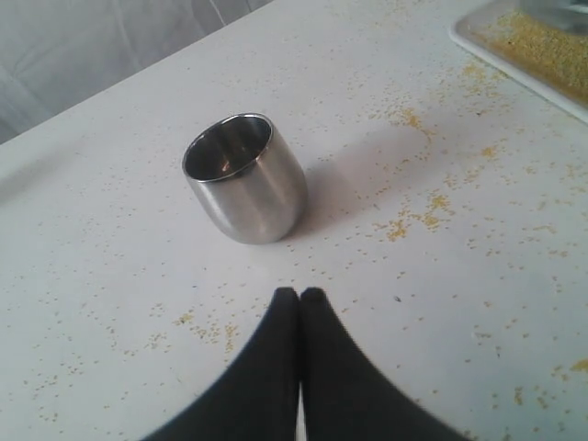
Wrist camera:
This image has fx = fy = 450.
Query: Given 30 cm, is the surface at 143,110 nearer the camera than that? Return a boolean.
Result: false
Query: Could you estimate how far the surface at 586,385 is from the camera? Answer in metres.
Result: 0.199 m.
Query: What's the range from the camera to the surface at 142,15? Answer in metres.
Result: Approximately 0.706 m.
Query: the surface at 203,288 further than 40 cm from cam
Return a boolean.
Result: false
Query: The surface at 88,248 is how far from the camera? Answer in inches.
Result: Somewhere near 16.2 in.
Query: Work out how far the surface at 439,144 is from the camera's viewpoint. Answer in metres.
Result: That's 0.338 m.
